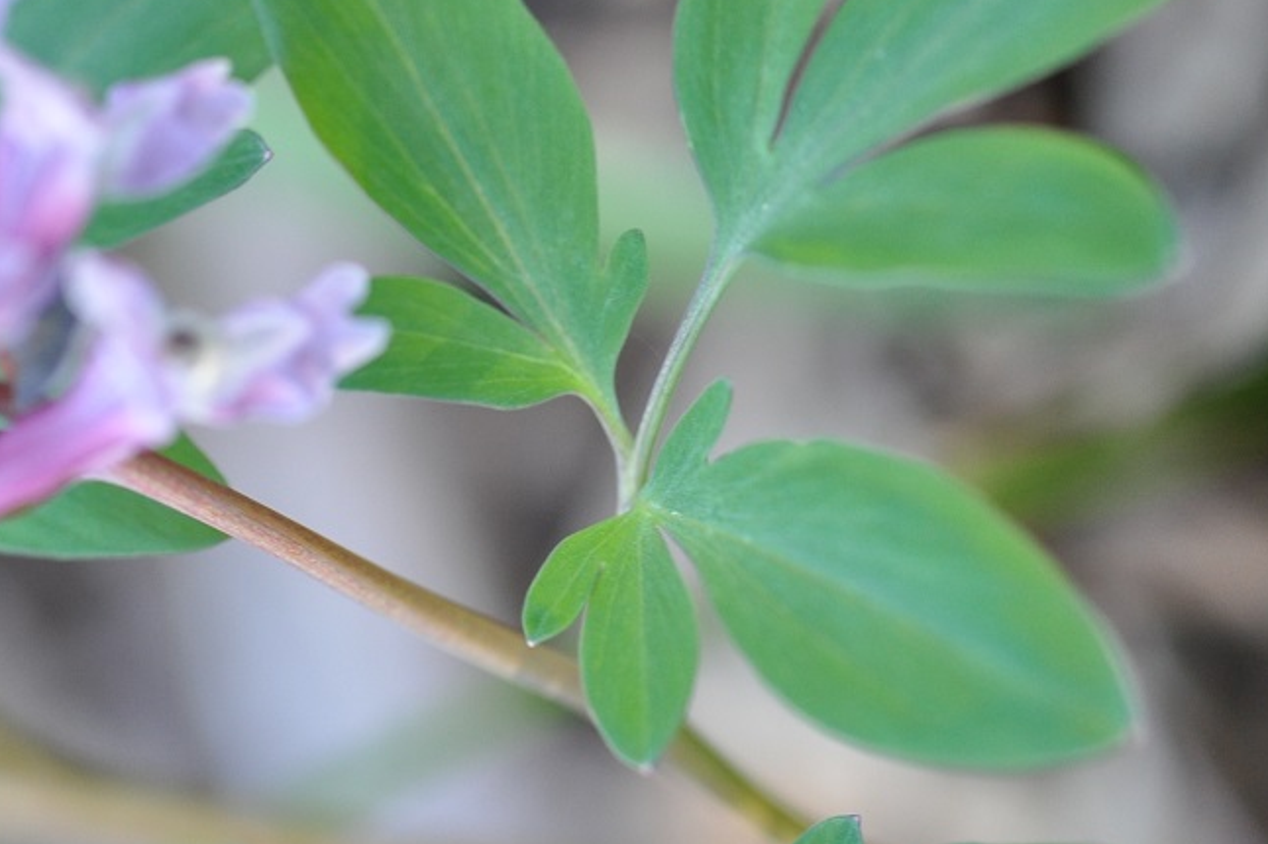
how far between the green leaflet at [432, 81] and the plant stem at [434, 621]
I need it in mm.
21
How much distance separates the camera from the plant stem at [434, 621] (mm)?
104
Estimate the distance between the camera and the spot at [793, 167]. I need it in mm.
106
